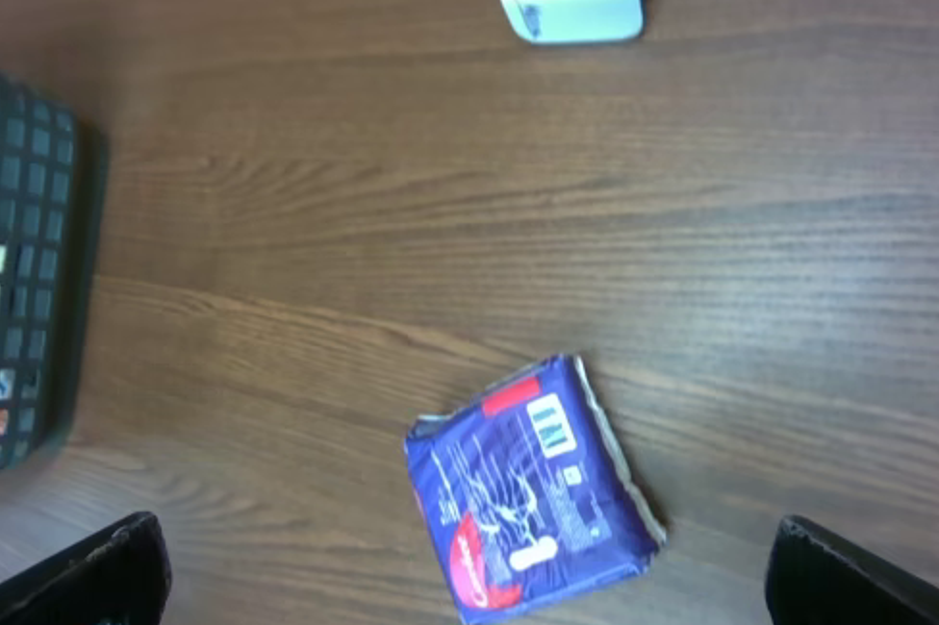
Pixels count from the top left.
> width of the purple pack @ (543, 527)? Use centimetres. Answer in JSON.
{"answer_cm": 12.5}
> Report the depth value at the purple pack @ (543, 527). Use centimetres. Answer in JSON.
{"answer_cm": 35.3}
